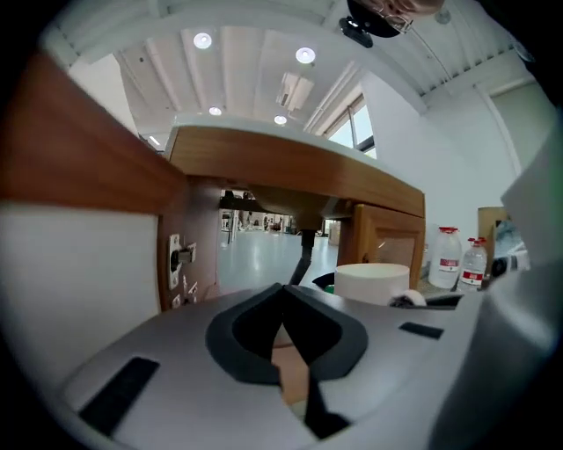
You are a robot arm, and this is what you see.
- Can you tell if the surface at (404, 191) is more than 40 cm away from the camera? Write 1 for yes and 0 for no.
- 0
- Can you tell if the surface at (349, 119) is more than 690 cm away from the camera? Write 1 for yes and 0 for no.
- 0
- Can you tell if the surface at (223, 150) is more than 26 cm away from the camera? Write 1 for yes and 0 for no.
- 0
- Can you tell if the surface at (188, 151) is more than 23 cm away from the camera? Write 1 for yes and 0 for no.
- 0
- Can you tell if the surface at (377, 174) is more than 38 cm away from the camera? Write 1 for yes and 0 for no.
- 0
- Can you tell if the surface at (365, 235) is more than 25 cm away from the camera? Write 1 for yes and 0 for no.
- 0
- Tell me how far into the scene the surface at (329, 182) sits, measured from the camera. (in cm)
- Approx. 17.8 cm
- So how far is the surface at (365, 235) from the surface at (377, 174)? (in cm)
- Approx. 11.9 cm
